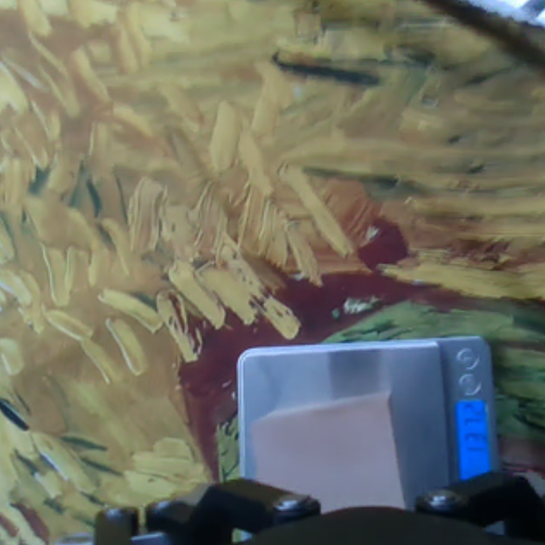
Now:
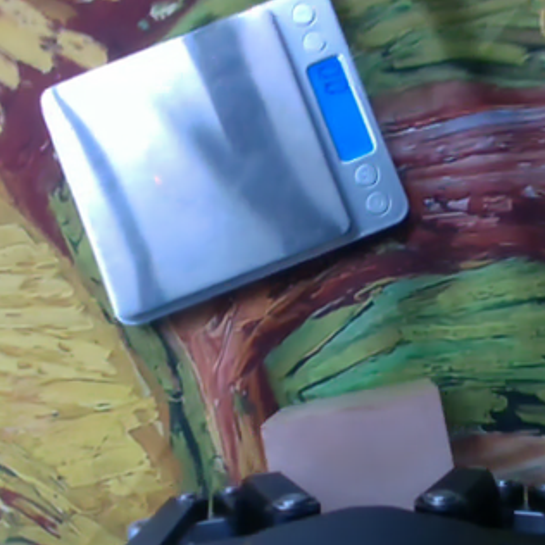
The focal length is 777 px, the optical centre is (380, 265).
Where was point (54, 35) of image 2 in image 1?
[263, 298]
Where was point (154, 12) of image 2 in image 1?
[347, 305]
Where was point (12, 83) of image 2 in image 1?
[217, 324]
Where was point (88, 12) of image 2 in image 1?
[295, 289]
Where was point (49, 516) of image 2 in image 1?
out of view
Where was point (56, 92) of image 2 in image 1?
[252, 353]
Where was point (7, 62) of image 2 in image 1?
[219, 306]
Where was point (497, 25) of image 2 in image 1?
out of view
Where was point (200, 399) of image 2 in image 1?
out of view
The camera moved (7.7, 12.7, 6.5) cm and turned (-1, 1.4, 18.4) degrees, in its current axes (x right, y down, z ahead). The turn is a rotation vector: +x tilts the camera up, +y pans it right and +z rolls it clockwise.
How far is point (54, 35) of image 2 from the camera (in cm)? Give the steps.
Same point in image 1: (263, 298)
Lens distortion: small
Without the rotation = (263, 298) rotated by (1, -1.4, -18.4) degrees = (258, 323)
Disparity in y = 323 - 35 = 288 px
Pixels from centre = 323 - 265 = 58 px
Depth = (focal length · move down - pixels from centre · move ahead) / disparity = (777 · 12.7 - 58 · 6.5) / 288 = (9867.9 - 377) / 288 = 9490.9 / 288 = 33.0 cm
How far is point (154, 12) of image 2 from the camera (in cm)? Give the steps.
Same point in image 1: (347, 305)
Lens distortion: small
Without the rotation = (347, 305) rotated by (1, -1.4, -18.4) degrees = (340, 303)
Disparity in y = 303 - 12 = 291 px
Pixels from centre = 303 - 265 = 38 px
Depth = (focal length · move down - pixels from centre · move ahead) / disparity = (777 · 12.7 - 38 · 6.5) / 291 = (9867.9 - 247) / 291 = 9620.9 / 291 = 33.1 cm
